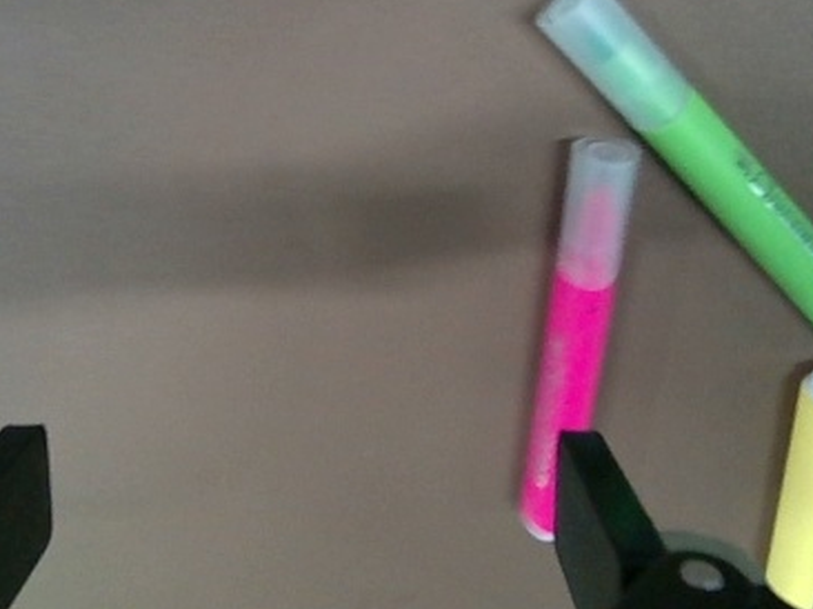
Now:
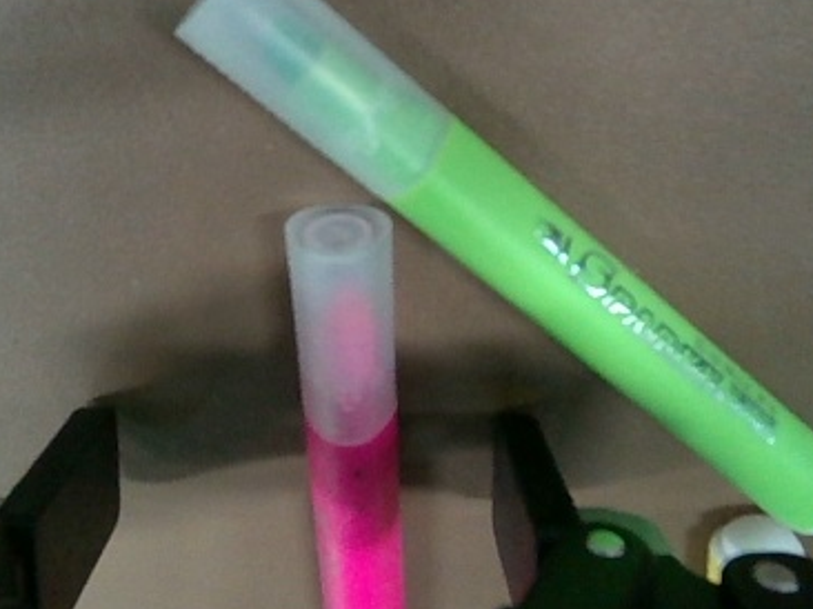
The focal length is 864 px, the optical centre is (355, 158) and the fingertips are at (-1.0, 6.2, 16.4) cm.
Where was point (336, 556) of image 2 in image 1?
[561, 364]
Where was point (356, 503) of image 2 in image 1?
[585, 328]
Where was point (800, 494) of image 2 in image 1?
out of view
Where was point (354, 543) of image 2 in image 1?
[576, 356]
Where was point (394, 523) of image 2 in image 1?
[603, 339]
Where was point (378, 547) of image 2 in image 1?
[591, 358]
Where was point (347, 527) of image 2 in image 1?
[575, 351]
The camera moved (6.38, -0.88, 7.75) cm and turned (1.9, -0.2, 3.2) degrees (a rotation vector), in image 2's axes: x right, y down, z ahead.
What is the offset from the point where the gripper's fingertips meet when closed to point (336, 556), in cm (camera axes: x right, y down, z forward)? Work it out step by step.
In image 1: (561, 364)
Lens distortion: small
Corrected for the turn = (561, 364) rotated by (-1.9, 0.2, -3.2) degrees = (578, 383)
Parallax in x = 578 - 336 = 242 px
Pixels from centre = 578 - 355 = 223 px
Depth = (focal length * move right - pixels from centre * move ahead) / parallax = (864 * 6.38 - 223 * 7.75) / 242 = (5512.32 - 1728.25) / 242 = 3784.07 / 242 = 15.6 cm
Right of the camera = (x - centre x) * depth / focal length = (336 - 355) * 15.6 / 864 = -0.3 cm
Down from the camera = (y - centre y) * depth / focal length = (556 - 158) * 15.6 / 864 = 7.2 cm
Offset = (right, down, depth) - fingertips = (-0.3, 7.2, 15.6) - (-1.0, 6.2, 16.4) = (0.7, 1.0, -0.8) cm
Between the fingers? yes
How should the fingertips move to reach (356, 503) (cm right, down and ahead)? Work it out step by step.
In image 1: (585, 328)
Lens distortion: small
Corrected for the turn = (585, 328) rotated by (-1.9, 0.2, -3.2) degrees = (600, 345)
Parallax in x = 600 - 356 = 244 px
Pixels from centre = 600 - 355 = 245 px
Depth = (focal length * move right - pixels from centre * move ahead) / parallax = (864 * 6.38 - 245 * 7.75) / 244 = (5512.32 - 1898.75) / 244 = 3613.57 / 244 = 14.8 cm
Right of the camera = (x - centre x) * depth / focal length = (356 - 355) * 14.8 / 864 = 0.0 cm
Down from the camera = (y - centre y) * depth / focal length = (503 - 158) * 14.8 / 864 = 5.9 cm
Offset = (right, down, depth) - fingertips = (0.0, 5.9, 14.8) - (-1.0, 6.2, 16.4) = (1.0, -0.3, -1.6) cm
Between the fingers? yes
